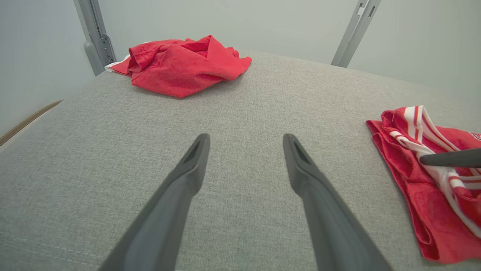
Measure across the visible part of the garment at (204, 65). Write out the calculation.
Real span ≈ 23.5 cm
Endpoints: (121, 74), (251, 61)
Apparent span = √((251 - 121)² + (74 - 61)²) = 131 px
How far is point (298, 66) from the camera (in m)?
0.42
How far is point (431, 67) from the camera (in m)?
0.73
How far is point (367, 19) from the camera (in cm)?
65.6
